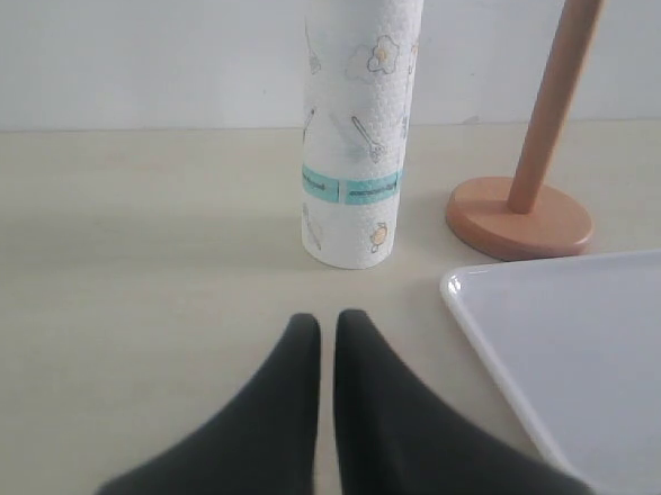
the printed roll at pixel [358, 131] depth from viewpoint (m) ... 0.382
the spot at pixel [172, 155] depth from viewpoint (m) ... 0.597
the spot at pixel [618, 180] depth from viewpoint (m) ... 0.610
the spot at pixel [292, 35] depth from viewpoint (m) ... 0.614
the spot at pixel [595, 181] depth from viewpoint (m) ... 0.604
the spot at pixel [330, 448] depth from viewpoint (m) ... 0.311
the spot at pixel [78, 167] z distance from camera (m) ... 0.562
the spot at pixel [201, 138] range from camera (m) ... 0.637
